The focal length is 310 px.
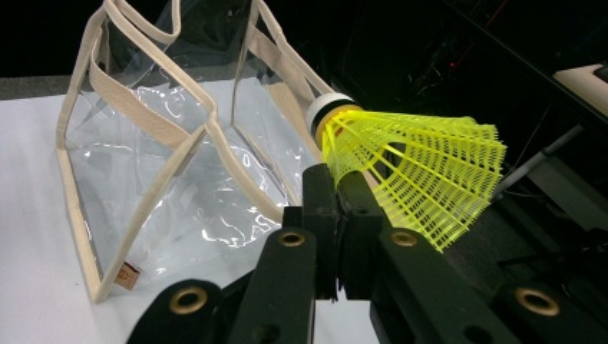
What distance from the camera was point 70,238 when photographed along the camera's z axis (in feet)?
1.048

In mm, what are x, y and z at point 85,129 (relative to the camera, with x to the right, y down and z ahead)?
(-261, -50, 370)

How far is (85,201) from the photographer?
1.126 ft

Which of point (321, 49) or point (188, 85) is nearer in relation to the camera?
point (188, 85)

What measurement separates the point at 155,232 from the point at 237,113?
0.230 metres

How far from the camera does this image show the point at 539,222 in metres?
1.552

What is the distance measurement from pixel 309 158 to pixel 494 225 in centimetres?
132.7

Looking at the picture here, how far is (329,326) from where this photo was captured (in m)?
0.340

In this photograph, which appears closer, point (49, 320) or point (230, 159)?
point (230, 159)

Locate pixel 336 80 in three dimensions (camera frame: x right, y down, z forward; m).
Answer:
(0.166, -0.457, 1.573)

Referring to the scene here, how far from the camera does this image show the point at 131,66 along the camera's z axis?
30.6 centimetres

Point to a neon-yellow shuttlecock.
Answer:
(400,168)

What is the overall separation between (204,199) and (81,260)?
0.139 meters

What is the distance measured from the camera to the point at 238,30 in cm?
36.1

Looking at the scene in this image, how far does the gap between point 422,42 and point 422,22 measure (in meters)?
0.093

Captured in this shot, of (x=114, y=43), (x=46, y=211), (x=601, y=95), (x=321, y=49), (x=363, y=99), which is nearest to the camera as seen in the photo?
(x=114, y=43)

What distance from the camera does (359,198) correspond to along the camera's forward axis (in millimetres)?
86

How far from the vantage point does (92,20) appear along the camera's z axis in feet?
0.929
